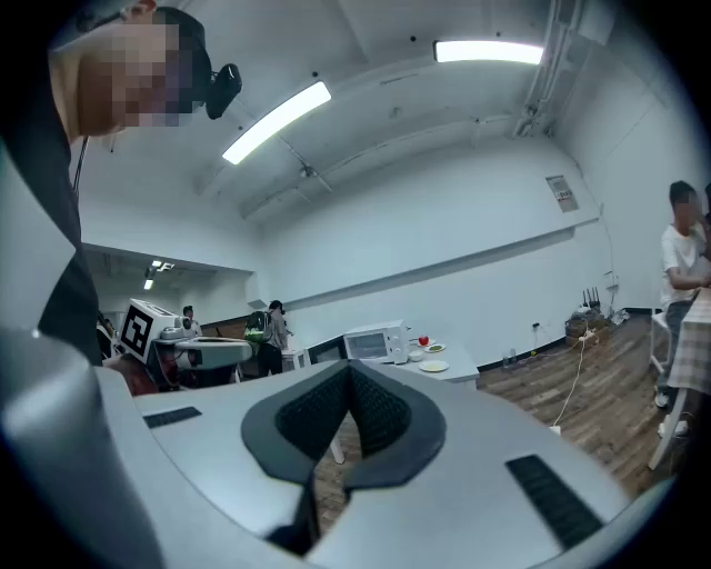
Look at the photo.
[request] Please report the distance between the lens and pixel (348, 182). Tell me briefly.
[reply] 2.44 meters.
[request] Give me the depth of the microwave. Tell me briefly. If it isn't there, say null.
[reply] Close to 1.38 meters.
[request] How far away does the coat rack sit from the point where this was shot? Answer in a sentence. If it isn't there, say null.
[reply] null
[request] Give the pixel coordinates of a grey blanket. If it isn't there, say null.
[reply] null
